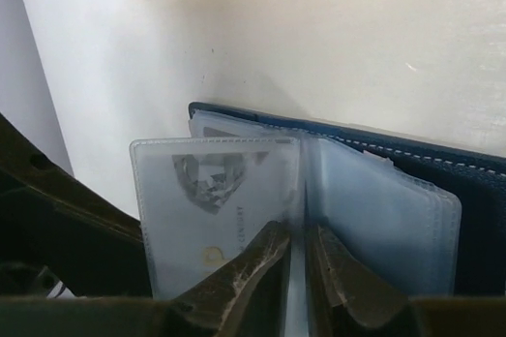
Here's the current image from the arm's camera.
is the card holder at (493,182) more right than the gripper fingers
Yes.

